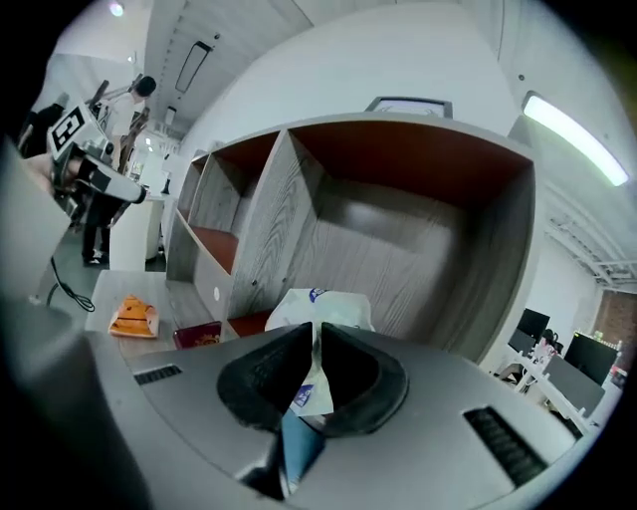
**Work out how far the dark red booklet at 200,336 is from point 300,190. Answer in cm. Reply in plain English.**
A string stretched from the dark red booklet at 200,336 to point 300,190 would measure 48.2 centimeters.

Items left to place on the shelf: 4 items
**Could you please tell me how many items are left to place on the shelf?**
There are 4 items left to place on the shelf.

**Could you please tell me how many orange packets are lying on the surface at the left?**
One orange packet

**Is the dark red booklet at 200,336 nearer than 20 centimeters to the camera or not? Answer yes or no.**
no

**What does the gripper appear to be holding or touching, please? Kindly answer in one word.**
Packet

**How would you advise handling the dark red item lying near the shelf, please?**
Grip it gently by its edges

